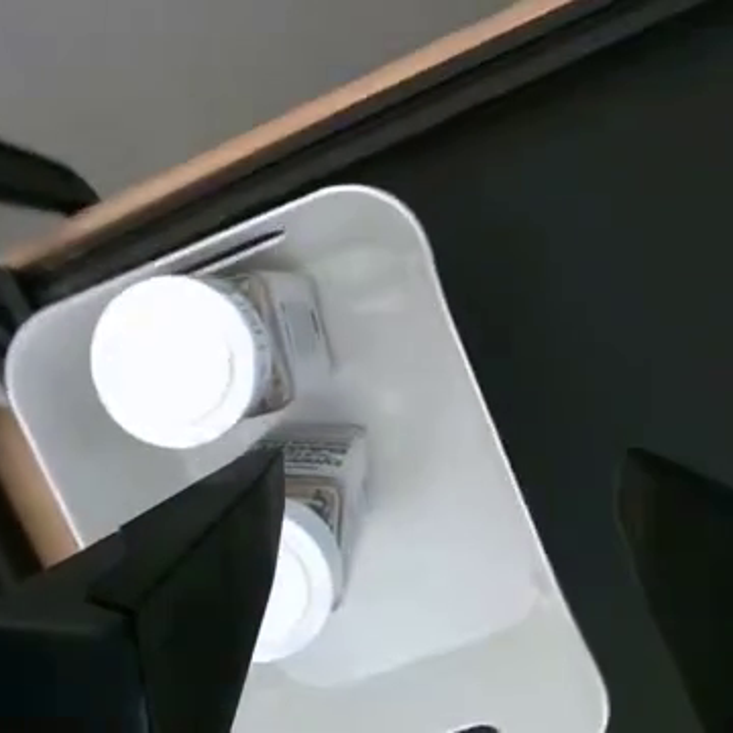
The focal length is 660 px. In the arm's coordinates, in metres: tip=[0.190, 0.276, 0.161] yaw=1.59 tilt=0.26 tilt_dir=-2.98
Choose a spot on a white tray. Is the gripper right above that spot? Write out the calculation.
White tray: pixel (444, 644)
Spot straight below the gripper: (429, 385)
Error right in the image ≈ 0.007 m
Error up in the image ≈ -0.114 m
Image right, in the arm's axes = (cos(yaw), sin(yaw)) = (cos(1.59), sin(1.59)) = (-0.019, 1.000)
Image up, in the arm's axes = (-sin(yaw), cos(yaw)) = (-1.000, -0.019)
Move = error right × image right + error up × image up = 0.007 × (-0.019, 1.000) + (-0.114) × (-1.000, -0.019) = (0.114, 0.009) m
New position = tip + move = (0.190, 0.276) + (0.114, 0.009) = (0.304, 0.285) m
Distance to move = √(0.114² + 0.009²) = 0.114 m
Lined up (within 0.02 m)? 0.114 ≥ 0.02, so no
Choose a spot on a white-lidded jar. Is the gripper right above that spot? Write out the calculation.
White-lidded jar: pixel (208, 349)
Spot straight below the gripper: (429, 385)
Error right in the image ≈ -0.058 m
Error up in the image ≈ 0.020 m
Image right, in the arm's axes = (cos(yaw), sin(yaw)) = (cos(1.59), sin(1.59)) = (-0.019, 1.000)
Image up, in the arm's axes = (-sin(yaw), cos(yaw)) = (-1.000, -0.019)
Move = error right × image right + error up × image up = -0.058 × (-0.019, 1.000) + 0.020 × (-1.000, -0.019) = (-0.019, -0.058) m
New position = tip + move = (0.190, 0.276) + (-0.019, -0.058) = (0.171, 0.218) m
Distance to move = √((-0.019)² + (-0.058)²) = 0.061 m
Lined up (within 0.02 m)? 0.061 ≥ 0.02, so no
